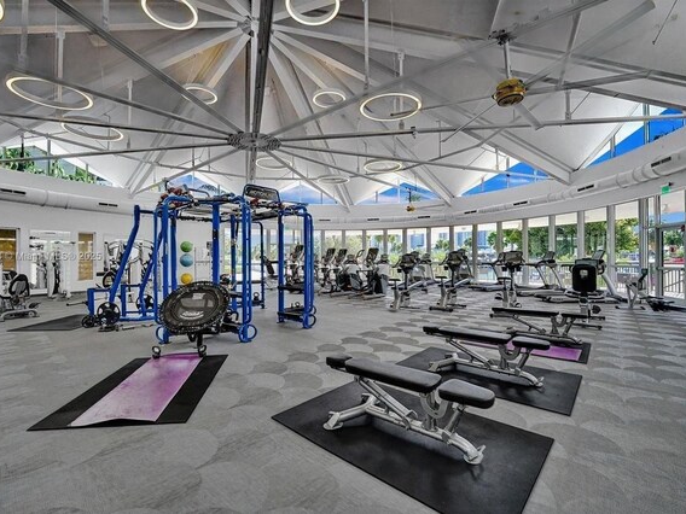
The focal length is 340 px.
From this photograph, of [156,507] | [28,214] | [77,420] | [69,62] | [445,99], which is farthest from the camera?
[28,214]

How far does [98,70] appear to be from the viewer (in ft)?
24.4

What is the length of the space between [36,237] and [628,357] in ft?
52.1

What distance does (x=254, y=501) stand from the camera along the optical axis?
6.01 ft

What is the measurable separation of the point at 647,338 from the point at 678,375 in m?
2.02

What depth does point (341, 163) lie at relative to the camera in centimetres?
1502

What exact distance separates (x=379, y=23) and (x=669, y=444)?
7792mm

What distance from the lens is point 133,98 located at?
31.8 feet

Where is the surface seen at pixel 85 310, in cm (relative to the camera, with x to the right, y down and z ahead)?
(-650, 135, 848)

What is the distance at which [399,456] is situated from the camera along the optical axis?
2274 millimetres

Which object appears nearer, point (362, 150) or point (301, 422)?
point (301, 422)

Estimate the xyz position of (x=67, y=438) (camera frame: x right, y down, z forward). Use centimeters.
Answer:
(-200, 132, 244)

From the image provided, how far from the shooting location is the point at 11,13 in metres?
5.58

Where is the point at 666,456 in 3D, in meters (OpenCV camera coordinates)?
(2.08, 1.29, 2.29)

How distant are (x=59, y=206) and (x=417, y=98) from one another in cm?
1204

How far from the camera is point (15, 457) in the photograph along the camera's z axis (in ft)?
7.18

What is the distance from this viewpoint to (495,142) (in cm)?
1128

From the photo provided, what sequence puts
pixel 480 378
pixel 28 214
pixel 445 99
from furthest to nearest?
pixel 28 214, pixel 445 99, pixel 480 378

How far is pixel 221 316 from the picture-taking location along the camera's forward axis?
4494mm

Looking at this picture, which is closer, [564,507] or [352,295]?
[564,507]

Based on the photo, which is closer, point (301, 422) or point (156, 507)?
point (156, 507)

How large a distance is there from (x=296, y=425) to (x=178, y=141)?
12511 millimetres

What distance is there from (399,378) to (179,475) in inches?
58.9
